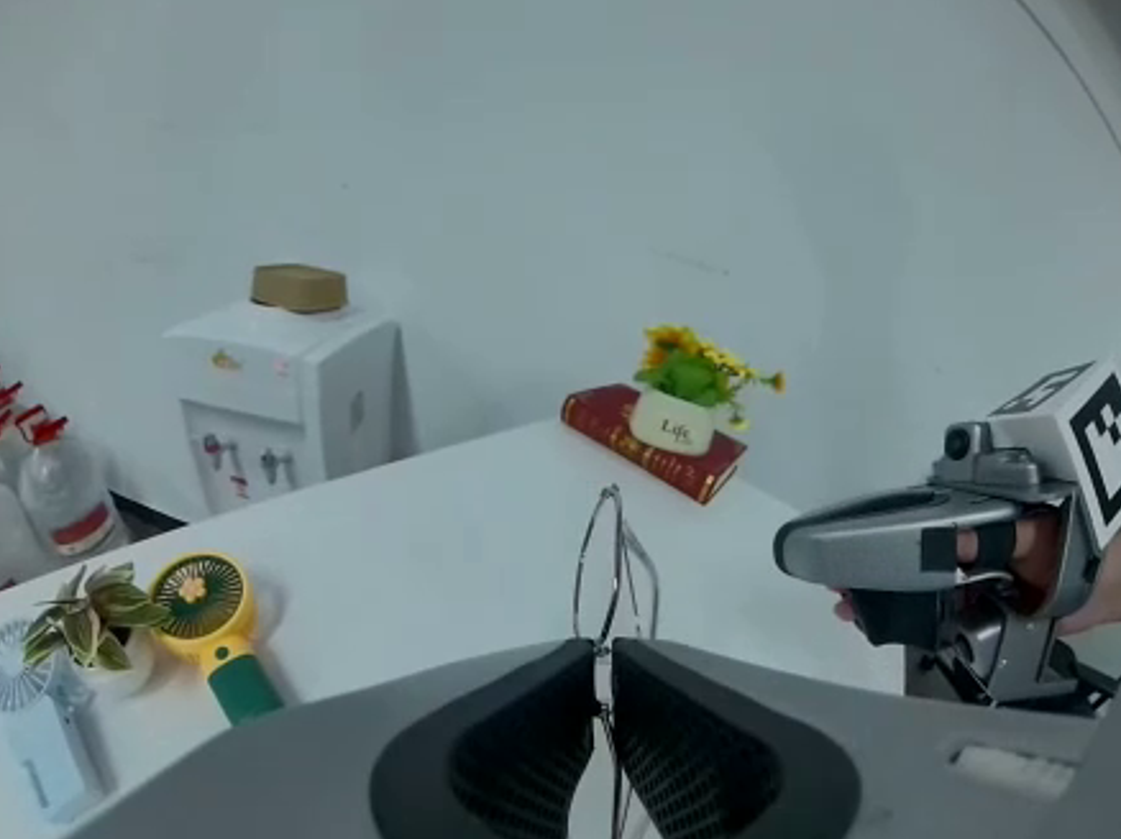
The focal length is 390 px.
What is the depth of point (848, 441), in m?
0.918
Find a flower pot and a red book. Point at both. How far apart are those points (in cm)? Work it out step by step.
Flower pot: pixel (671, 423), depth: about 54.0 cm
Red book: pixel (597, 415), depth: about 61.4 cm
Difference across the image: about 10.8 cm
Depth difference = 61.4 - 54.0 = 7.4 cm
Total distance = sqrt(difference across the image^2 + depth difference^2) = sqrt(10.8^2 + 7.4^2) = 13.1 cm
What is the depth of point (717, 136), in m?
0.579
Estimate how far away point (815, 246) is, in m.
0.684
